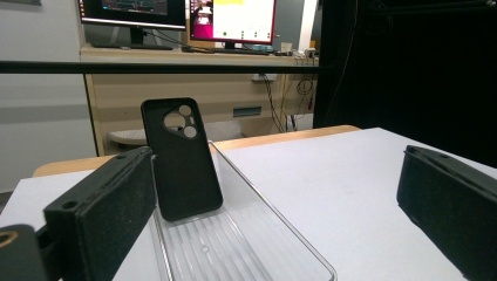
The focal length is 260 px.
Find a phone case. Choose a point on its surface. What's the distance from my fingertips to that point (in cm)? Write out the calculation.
Where the fingertips would meet: at (270, 157), depth ≈ 11.4 cm
Phone case: at (186, 184), depth ≈ 32.6 cm
Ahead = object depth - fingertip depth = 32.6 - 11.4 = 21.2 cm
Right of the fingertips ≈ -8.9 cm
Down from the fingertips ≈ 4.9 cm
Total distance = √(ahead² + right² + down²) = √(21.2² + (-8.9)² + 4.9²) = 23.5 cm
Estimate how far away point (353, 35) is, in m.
1.40
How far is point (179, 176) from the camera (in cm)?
32.7
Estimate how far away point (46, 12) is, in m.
1.05
